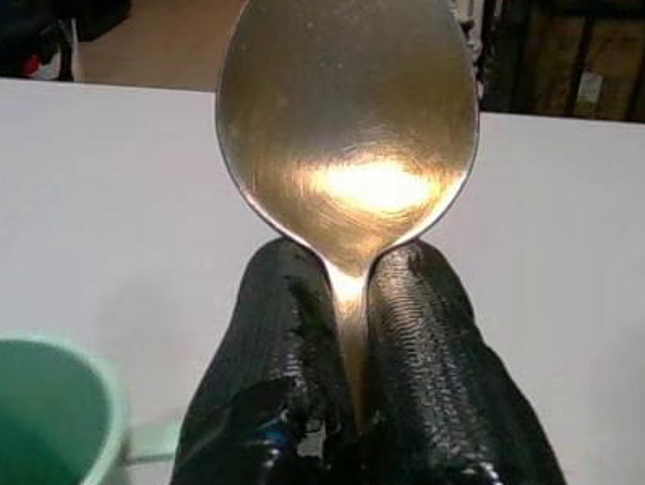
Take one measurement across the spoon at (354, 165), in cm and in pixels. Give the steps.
True span ≈ 4.0 cm
Edges: (262, 213), (476, 102)
Span in pixels = √((476 − 262)² + (213 − 102)²) = 241 px
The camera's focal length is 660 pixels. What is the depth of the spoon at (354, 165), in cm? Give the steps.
Depth = focal length × true span ÷ span in pixels = 660 × 4.0 ÷ 241 = 11.0 cm
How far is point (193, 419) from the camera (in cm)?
6.7
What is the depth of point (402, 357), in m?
0.07
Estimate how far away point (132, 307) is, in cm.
33.7
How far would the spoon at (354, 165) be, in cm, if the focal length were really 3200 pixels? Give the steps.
Depth = focal length × true span ÷ span in pixels = 3200 × 4.0 ÷ 241 = 53.1 cm
